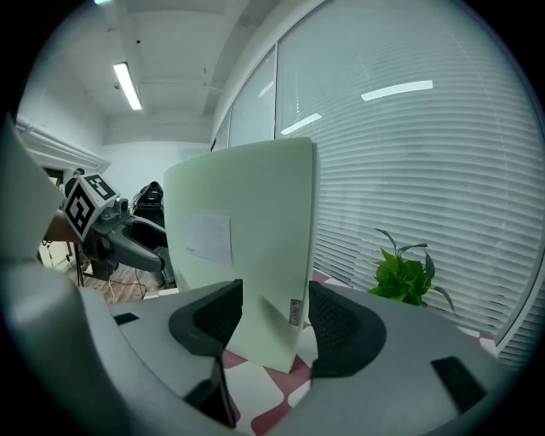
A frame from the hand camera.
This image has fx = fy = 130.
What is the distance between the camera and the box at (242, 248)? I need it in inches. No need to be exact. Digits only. 5
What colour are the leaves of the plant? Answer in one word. Green
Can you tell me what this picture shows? A gripper with two dark fingers is at a pale green upright panel on a red and white patterned surface, with a leafy plant and a glass wall with blinds behind it.
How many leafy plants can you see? There is one leafy plant.
